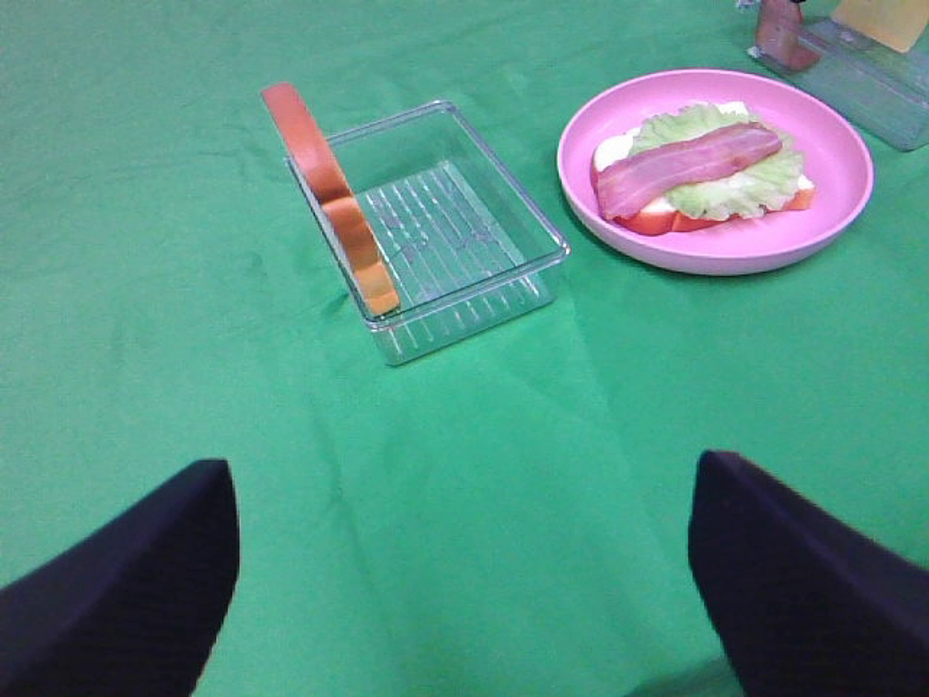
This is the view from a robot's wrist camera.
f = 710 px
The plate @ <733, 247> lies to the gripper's right.
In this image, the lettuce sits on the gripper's right.
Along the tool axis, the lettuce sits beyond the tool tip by 0.38 meters.
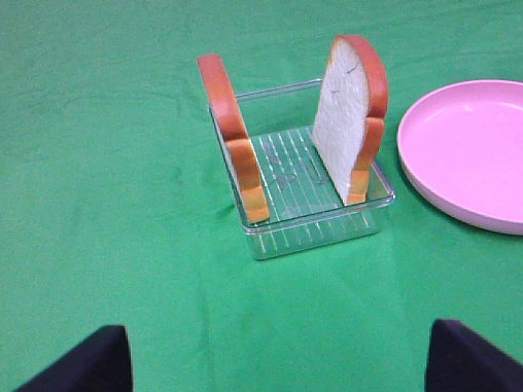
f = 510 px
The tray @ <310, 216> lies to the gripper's right.
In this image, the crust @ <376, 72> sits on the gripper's right.
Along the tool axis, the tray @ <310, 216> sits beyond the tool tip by 0.29 meters.
